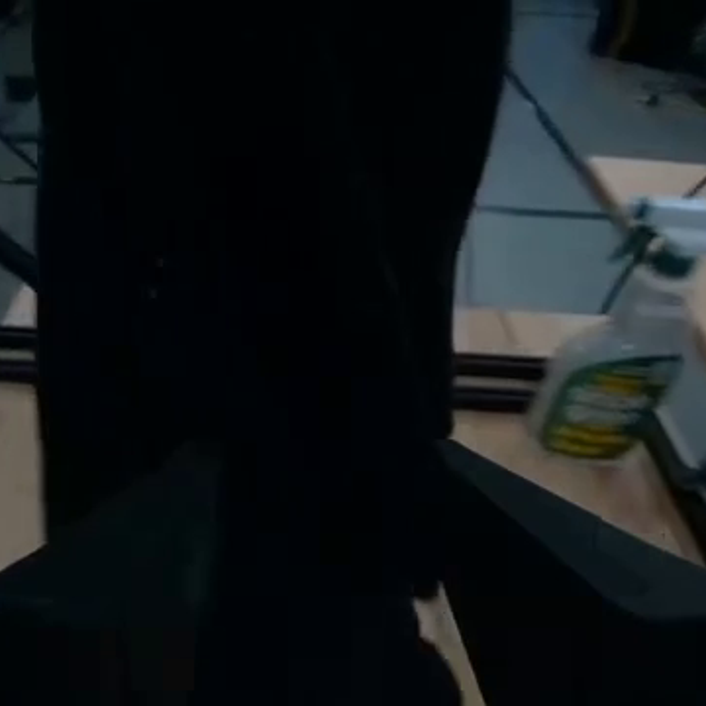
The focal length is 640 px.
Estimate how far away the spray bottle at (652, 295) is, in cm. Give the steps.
Actual span ≈ 26.1 cm
Endpoints: (566, 455), (704, 200)
Span in the image = √((704 - 566)² + (455 - 200)²) = 290 px
Distance = focal length · actual span / span in the image = 640 · 26.1 / 290 = 57.6 cm
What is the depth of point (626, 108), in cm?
347.3
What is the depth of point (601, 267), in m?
2.34
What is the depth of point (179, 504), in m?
0.08
